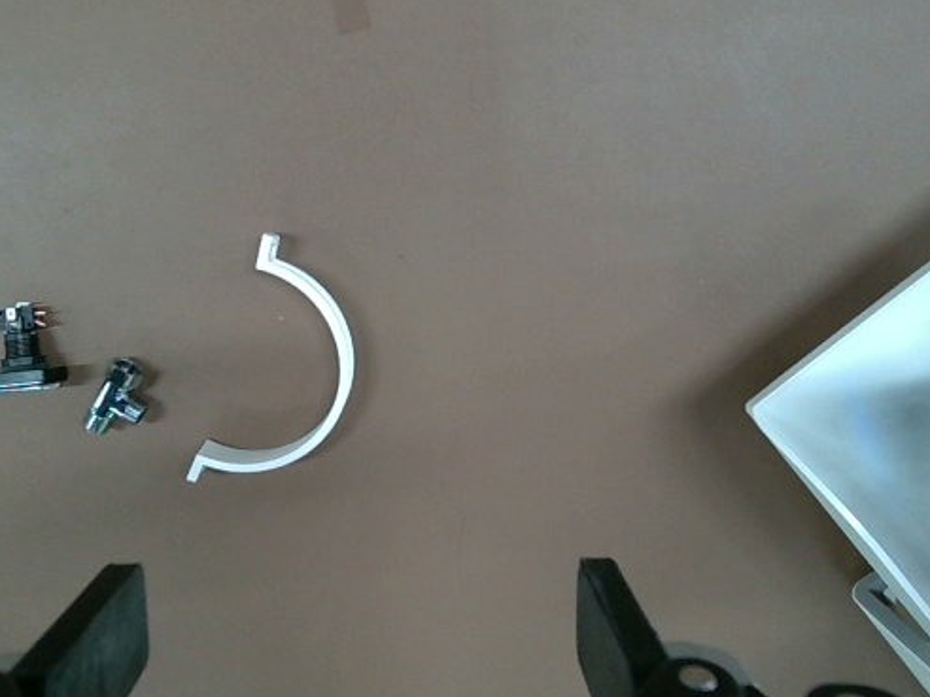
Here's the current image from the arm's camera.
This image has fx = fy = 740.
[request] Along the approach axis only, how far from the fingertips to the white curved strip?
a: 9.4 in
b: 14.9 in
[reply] b: 14.9 in
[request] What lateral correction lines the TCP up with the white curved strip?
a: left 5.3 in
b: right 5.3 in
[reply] a: left 5.3 in
